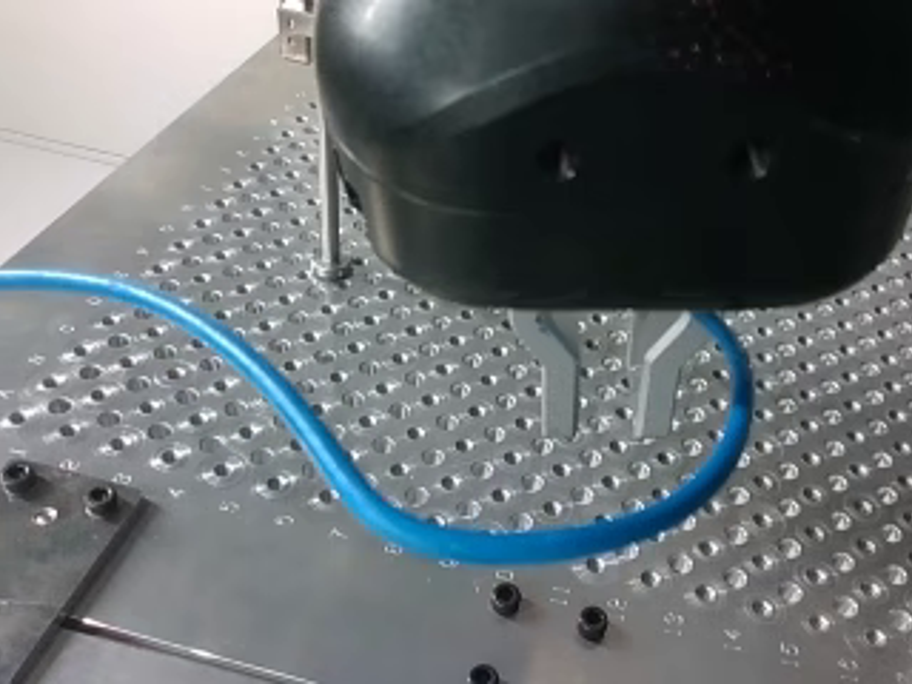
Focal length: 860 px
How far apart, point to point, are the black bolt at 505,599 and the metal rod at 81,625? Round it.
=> 5 inches.
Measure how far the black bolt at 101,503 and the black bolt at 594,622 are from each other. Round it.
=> 7 inches.
